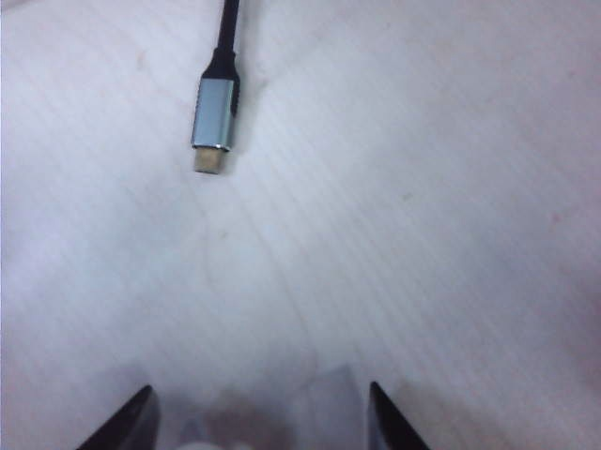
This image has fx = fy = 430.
Query: Could you check if the point at [61, 292] is closer to the camera than 9 centimetres?
Result: no
Query: Depth to the point at [136, 420], please. Report lengths in cm.
Result: 8 centimetres
Query: What's the distance to the point at [91, 354] from the camera position? Report lengths in cm.
Result: 12 centimetres
Query: If I'm looking through this camera, how far away is the point at [73, 321]? Report lengths in cm.
Result: 12 centimetres
Query: how far between the point at [190, 106] and the point at [91, 354]
Report lengths in cm.
Result: 8 centimetres
